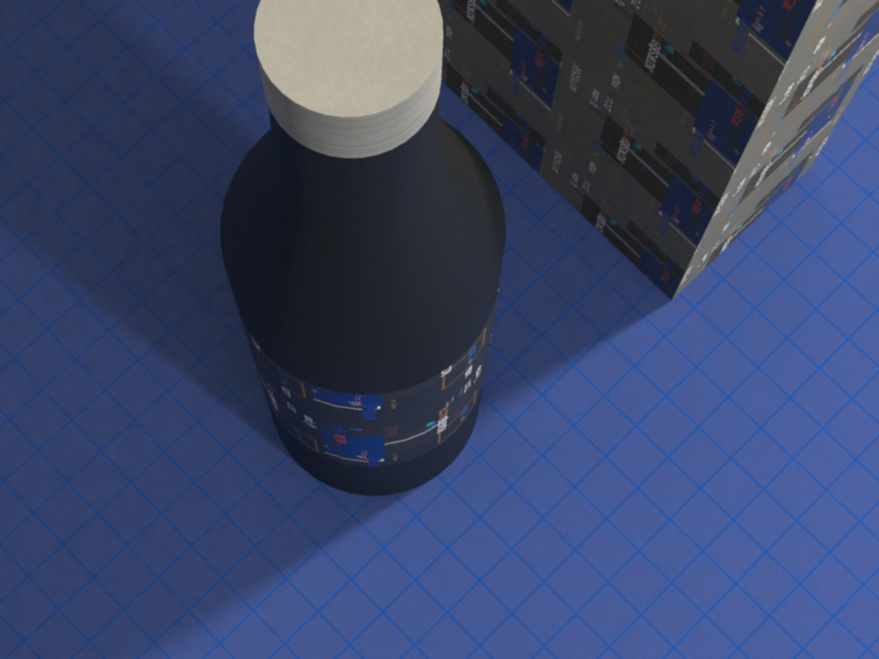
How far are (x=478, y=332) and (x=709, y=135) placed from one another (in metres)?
0.08

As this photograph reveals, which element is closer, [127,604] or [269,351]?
[269,351]

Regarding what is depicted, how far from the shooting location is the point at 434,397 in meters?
0.40

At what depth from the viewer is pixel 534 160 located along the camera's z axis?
0.51 m

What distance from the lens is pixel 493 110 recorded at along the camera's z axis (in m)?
0.51

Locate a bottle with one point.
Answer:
(363, 245)

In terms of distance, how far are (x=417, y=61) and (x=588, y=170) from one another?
0.699ft

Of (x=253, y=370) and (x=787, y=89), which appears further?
(x=253, y=370)

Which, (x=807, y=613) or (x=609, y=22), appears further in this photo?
(x=807, y=613)

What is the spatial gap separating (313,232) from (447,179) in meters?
0.03

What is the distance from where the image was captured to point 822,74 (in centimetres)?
40.0

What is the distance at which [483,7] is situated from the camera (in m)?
0.46

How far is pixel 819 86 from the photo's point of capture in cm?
41.1

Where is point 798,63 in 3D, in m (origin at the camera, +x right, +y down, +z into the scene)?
(0.075, -0.056, 0.364)

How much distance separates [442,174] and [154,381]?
0.635 ft

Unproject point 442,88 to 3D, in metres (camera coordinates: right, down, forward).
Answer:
(0.001, -0.073, 0.525)

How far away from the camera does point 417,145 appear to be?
0.30 m

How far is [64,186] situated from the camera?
51.4cm
